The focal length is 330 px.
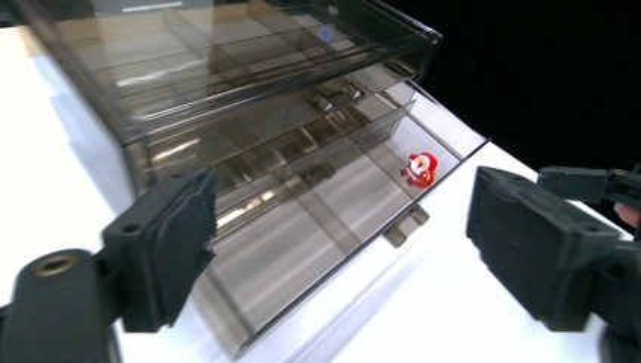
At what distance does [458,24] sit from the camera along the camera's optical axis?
0.736 m

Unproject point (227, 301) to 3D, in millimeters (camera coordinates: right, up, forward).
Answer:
(-53, -68, 187)

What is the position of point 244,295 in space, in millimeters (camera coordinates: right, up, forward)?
(-45, -66, 191)

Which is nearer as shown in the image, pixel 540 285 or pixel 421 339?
pixel 540 285

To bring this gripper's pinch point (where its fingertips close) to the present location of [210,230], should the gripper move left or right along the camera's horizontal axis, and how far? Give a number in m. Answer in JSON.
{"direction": "left", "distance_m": 0.043}

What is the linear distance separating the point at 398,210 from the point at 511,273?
0.185 meters

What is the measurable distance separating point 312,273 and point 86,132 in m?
0.146

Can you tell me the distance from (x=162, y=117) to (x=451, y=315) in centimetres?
20.5

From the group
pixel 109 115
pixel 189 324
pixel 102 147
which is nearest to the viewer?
pixel 109 115

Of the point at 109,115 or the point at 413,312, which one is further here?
the point at 413,312

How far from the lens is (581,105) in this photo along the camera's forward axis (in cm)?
61.2

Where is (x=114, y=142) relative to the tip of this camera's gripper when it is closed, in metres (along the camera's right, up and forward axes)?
(-0.084, 0.016, 0.006)

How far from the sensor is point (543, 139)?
27.02 inches

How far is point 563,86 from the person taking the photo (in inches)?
24.56

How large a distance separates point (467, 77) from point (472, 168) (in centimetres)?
53.2

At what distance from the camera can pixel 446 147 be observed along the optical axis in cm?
33.8

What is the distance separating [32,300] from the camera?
55mm

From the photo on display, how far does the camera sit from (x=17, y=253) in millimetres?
178

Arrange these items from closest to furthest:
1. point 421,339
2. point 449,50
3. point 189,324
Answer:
point 189,324 → point 421,339 → point 449,50

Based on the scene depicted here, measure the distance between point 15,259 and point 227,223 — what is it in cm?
11.1

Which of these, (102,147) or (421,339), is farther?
(421,339)

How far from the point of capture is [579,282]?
0.211 feet

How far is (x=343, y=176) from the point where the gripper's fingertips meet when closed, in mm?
162

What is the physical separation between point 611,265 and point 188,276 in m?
0.093

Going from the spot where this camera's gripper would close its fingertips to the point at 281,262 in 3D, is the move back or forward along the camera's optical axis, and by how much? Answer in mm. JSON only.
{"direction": "forward", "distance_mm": 99}

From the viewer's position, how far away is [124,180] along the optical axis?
0.430 feet

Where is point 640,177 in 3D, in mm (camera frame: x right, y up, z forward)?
(212, 3, 216)
